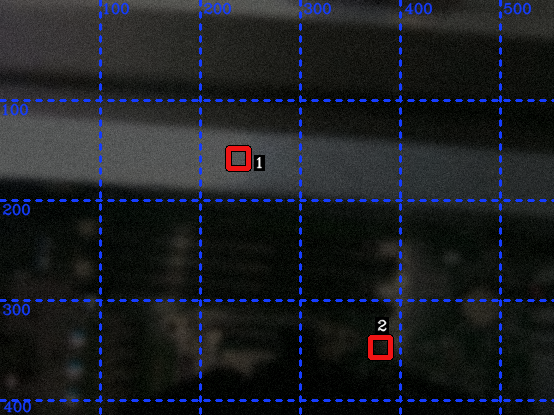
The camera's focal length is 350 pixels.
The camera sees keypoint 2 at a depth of 7.1 inches.
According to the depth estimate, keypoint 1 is 1.4 inches from the camera.
